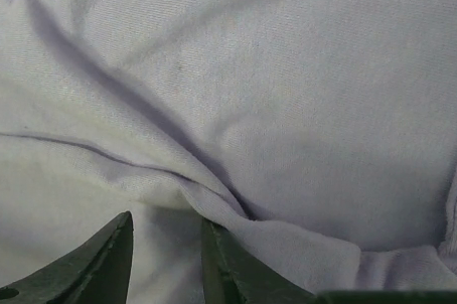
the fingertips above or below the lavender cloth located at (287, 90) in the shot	below
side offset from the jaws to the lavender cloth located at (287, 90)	39 mm to the right
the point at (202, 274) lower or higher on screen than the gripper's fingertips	lower
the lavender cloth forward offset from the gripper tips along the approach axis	20 mm
